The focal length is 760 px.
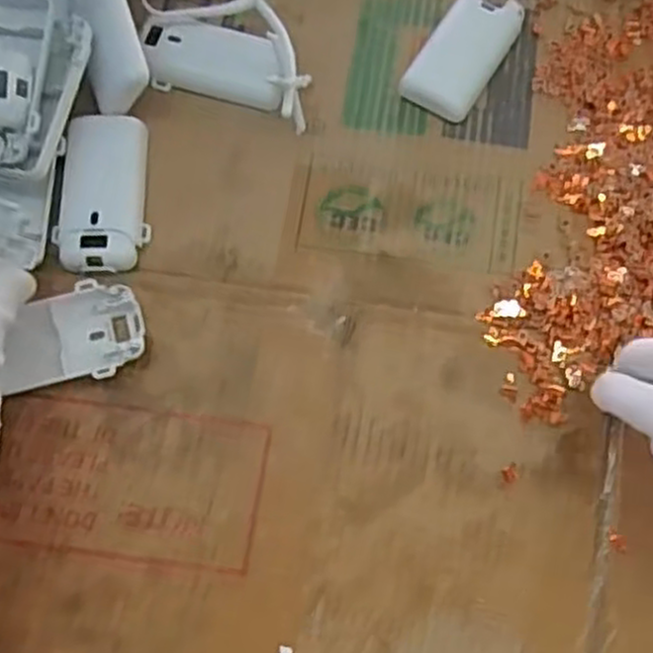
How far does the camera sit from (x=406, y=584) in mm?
385

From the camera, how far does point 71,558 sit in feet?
1.298

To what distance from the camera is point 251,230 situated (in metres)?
0.443

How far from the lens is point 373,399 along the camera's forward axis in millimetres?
413

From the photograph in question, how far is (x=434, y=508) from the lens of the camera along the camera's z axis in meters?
0.394

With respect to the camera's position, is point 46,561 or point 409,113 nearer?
point 46,561

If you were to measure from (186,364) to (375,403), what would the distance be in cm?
10.5

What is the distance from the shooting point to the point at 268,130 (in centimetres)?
46.0

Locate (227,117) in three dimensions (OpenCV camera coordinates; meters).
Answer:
(-0.058, -0.124, 0.463)

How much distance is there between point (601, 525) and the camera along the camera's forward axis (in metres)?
0.384

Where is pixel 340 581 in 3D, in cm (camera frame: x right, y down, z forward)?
(0.8, 13.1, 38.7)

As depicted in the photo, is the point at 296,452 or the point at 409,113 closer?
the point at 296,452

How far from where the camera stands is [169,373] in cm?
42.2

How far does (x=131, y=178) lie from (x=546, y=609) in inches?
12.79

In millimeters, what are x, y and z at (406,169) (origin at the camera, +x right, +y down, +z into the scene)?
(48, -92, 450)

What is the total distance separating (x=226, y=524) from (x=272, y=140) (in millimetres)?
222

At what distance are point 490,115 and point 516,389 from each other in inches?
6.72

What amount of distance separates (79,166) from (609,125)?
310 millimetres

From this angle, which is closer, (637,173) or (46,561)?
(46,561)

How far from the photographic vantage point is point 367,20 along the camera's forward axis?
1.581 feet

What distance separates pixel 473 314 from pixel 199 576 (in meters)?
0.201
